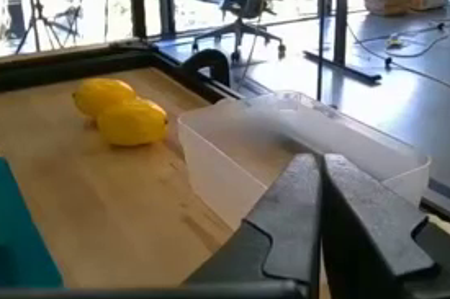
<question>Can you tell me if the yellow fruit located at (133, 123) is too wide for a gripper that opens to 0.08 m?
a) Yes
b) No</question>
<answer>b) No</answer>
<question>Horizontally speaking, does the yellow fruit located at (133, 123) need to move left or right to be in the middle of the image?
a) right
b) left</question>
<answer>a) right</answer>
